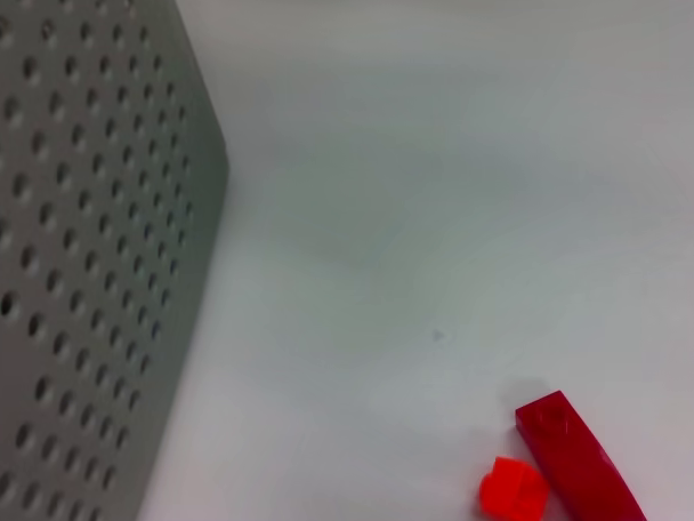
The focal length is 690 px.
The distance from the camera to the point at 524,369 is 21.9 centimeters.
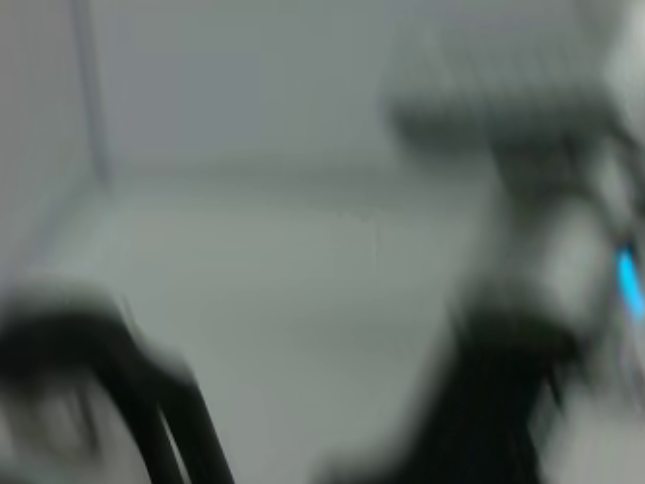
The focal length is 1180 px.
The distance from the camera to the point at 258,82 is 89.8 centimeters.
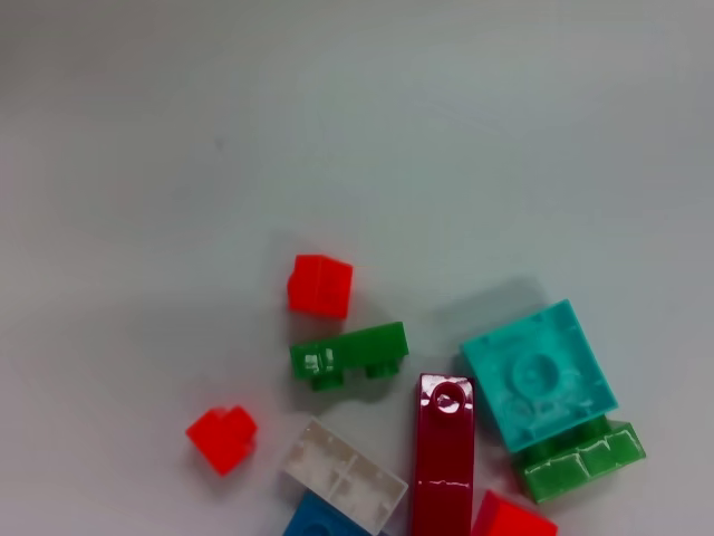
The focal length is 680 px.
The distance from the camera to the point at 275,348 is 19.7 centimeters.
